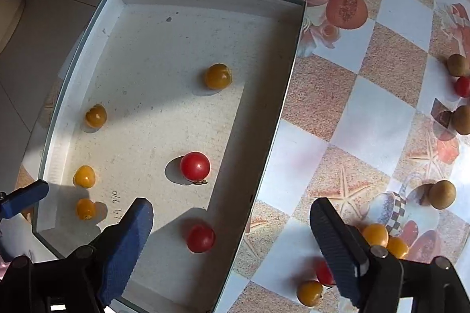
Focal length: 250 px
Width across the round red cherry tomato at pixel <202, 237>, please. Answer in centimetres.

2.1 cm

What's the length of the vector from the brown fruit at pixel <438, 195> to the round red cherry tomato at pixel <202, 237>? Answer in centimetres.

19.5 cm

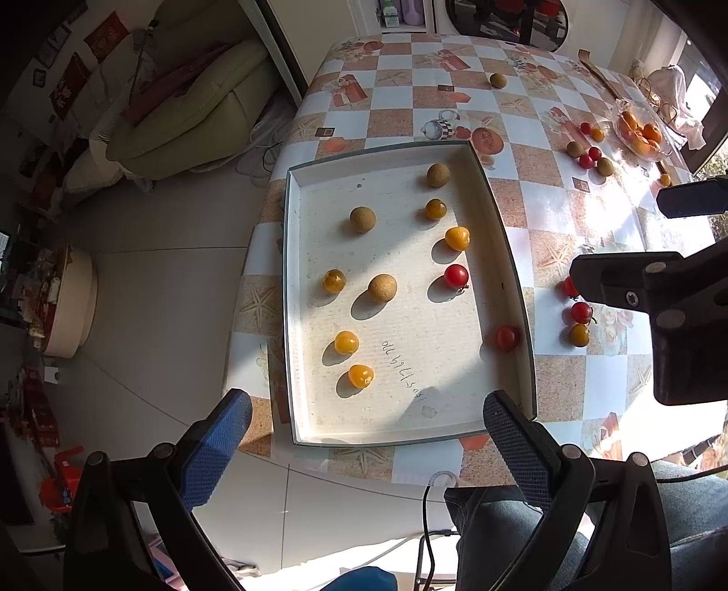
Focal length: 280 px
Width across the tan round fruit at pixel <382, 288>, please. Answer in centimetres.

2.4 cm

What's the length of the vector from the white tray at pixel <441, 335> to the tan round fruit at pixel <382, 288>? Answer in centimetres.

6.8 cm

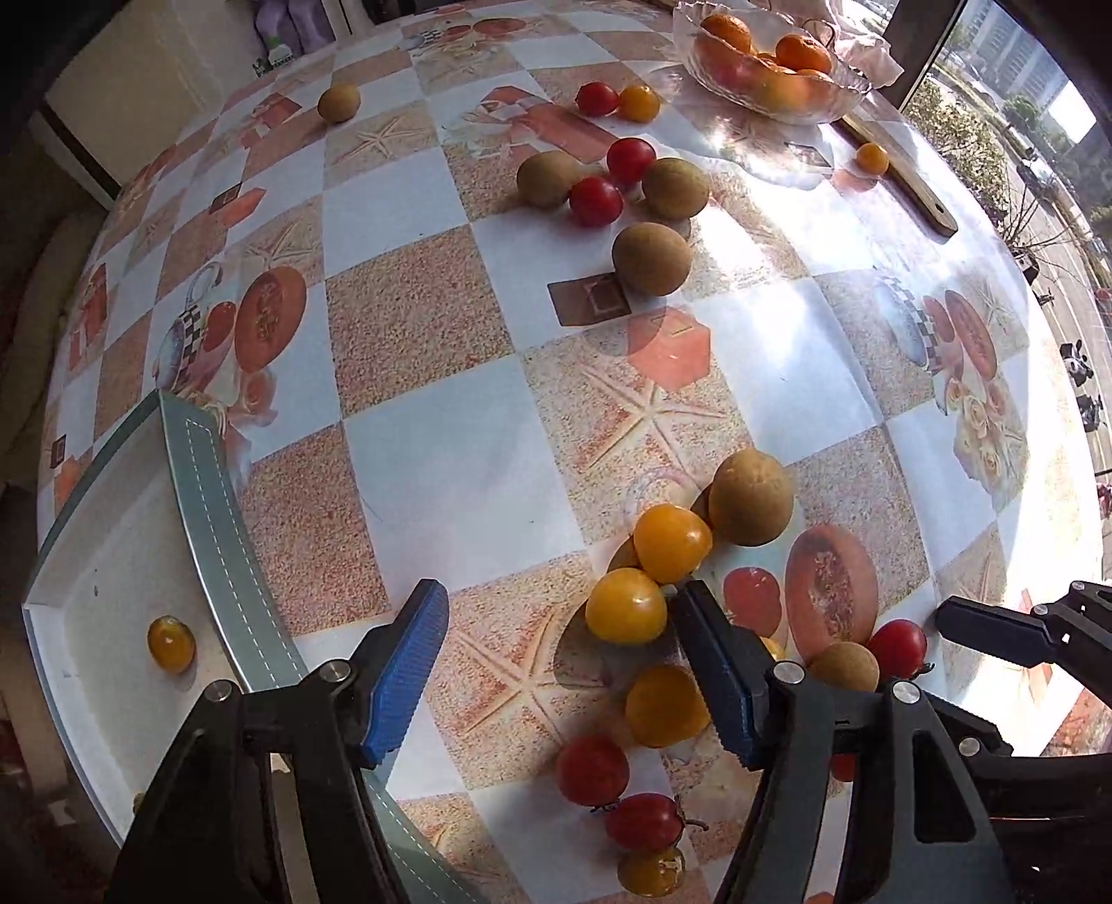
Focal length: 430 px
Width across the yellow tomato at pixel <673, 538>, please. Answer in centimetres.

2.0 cm

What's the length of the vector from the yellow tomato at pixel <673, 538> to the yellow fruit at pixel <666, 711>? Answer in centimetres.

4.6 cm

